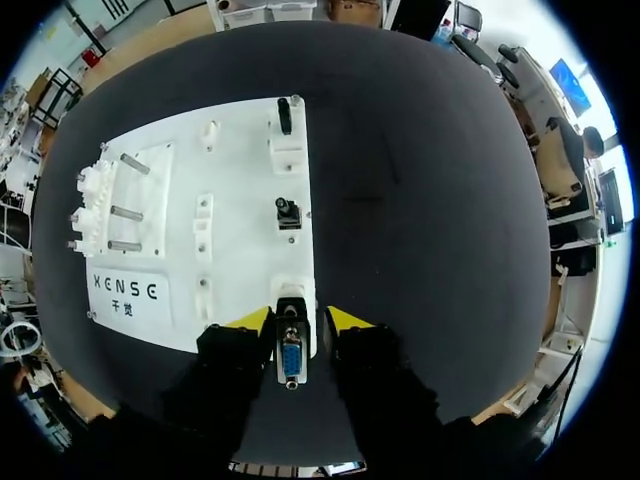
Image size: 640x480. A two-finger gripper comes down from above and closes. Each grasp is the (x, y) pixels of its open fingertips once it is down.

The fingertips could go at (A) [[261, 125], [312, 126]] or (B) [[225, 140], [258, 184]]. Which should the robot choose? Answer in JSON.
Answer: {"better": "A", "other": "misses"}

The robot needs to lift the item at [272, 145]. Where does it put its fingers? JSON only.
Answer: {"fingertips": [[258, 128], [314, 131]]}

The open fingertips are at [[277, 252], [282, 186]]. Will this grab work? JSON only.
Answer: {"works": true}

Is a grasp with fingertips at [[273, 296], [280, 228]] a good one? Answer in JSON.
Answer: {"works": false, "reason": "finger_hits_object"}

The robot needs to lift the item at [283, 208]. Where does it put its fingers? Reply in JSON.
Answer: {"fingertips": [[265, 219], [315, 219]]}

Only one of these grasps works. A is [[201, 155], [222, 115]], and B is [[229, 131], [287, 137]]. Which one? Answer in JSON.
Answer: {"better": "A", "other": "misses"}

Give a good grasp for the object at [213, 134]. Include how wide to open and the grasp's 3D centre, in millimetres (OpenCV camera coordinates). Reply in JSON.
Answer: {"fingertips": [[198, 133], [228, 136]], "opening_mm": 36, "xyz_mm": [-95, -99, 178]}

